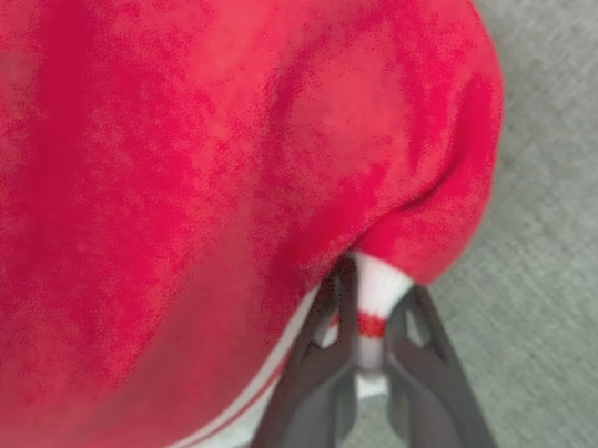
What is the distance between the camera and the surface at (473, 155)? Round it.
4 inches
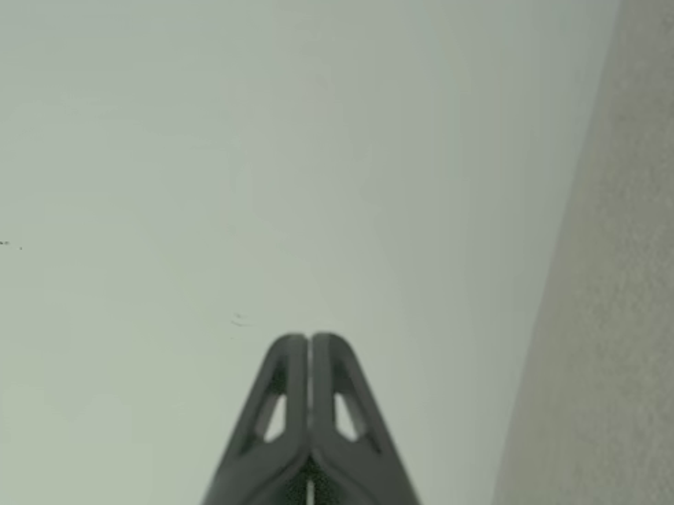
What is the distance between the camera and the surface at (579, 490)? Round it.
13 inches
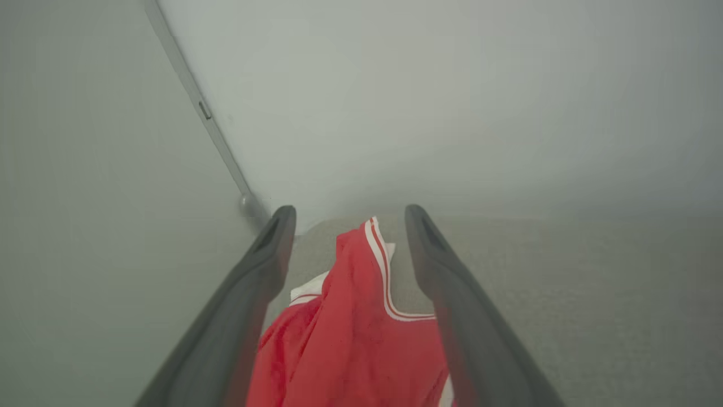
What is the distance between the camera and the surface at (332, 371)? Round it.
7 inches
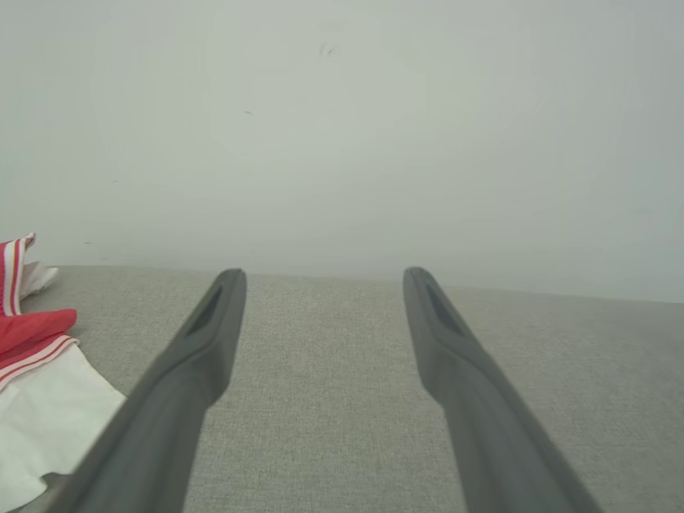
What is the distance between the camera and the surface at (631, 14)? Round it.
21 inches
